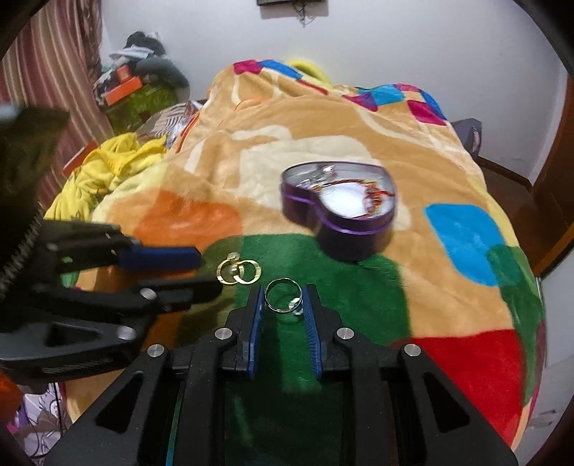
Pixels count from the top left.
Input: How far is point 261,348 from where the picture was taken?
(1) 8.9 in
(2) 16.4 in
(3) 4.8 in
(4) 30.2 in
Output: 3
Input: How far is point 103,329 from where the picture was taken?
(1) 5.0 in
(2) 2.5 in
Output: 2
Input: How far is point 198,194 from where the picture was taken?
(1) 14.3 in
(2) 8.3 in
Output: 2
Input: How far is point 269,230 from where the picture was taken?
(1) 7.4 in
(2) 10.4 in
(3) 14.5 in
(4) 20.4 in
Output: 1
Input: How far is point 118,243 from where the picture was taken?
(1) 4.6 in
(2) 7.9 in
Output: 1
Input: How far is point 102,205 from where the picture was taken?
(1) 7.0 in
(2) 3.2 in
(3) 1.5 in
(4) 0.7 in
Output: 1
